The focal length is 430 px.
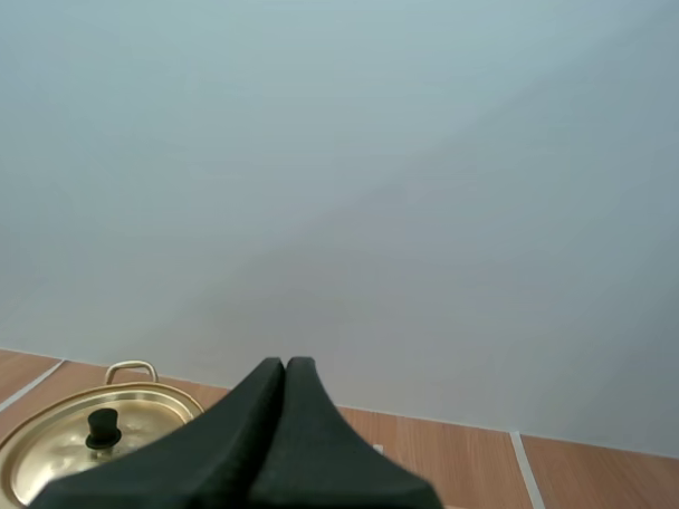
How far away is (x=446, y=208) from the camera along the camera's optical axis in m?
0.463

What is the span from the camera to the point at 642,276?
455mm

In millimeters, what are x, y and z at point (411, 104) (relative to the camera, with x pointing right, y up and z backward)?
(72, 151, -437)

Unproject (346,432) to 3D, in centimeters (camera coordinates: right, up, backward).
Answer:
(0.1, -3.2, -7.6)

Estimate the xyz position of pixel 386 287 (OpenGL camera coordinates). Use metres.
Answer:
(0.055, -0.038, -0.501)

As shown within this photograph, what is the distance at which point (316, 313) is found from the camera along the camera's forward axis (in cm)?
52.4

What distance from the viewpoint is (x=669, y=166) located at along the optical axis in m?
0.420

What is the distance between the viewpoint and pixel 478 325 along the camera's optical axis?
1.631 ft

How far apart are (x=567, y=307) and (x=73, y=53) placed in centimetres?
61.2

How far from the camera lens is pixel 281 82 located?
1.472ft

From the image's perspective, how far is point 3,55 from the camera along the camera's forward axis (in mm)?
484

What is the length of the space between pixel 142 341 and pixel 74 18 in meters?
0.387

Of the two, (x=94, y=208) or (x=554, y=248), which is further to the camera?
(x=94, y=208)

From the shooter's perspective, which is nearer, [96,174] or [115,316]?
[96,174]

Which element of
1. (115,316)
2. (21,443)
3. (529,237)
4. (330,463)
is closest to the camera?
(330,463)

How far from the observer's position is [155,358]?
581 mm

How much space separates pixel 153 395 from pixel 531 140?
45.8 cm

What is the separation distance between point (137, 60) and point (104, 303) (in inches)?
12.10

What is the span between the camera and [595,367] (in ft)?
1.611

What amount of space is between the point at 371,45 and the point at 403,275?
0.242m

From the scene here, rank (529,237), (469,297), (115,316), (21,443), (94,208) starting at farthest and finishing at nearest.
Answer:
(115,316), (94,208), (469,297), (529,237), (21,443)

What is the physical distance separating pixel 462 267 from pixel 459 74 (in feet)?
0.654
